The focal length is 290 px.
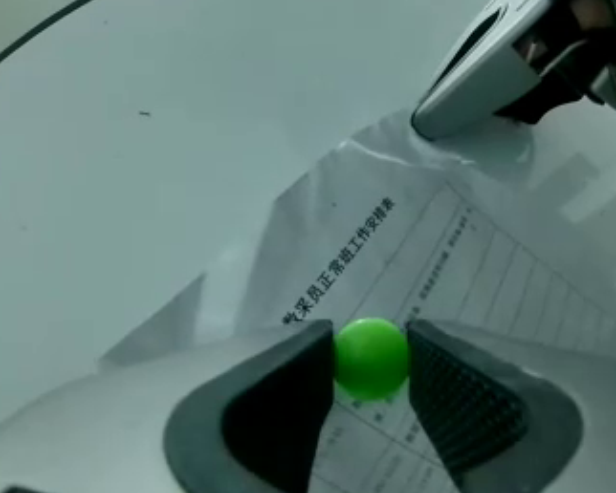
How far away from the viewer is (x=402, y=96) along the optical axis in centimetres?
17.8

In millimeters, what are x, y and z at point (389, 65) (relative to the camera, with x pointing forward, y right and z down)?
(185, 59, -138)

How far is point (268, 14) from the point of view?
21.0 cm

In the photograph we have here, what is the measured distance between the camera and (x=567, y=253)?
0.471 ft

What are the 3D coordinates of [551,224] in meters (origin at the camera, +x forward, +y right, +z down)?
(0.148, 0.158, -0.007)

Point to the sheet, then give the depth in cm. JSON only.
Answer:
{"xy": [494, 266], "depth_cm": 14.9}

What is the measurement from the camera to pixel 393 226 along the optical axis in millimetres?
160

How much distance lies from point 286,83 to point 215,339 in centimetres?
17.3

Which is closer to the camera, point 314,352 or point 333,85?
point 314,352

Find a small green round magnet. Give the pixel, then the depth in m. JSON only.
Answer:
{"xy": [372, 356], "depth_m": 0.110}

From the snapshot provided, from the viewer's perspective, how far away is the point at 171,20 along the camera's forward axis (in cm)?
22.1

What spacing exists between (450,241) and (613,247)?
0.437 ft

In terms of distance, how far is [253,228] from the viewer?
16.7cm

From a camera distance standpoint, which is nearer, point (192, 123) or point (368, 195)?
point (368, 195)

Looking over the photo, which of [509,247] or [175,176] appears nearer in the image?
[509,247]

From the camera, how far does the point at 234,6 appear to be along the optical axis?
21.7 centimetres

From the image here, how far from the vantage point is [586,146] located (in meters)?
0.154

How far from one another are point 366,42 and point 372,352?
0.223 meters

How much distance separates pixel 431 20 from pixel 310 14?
0.114 metres
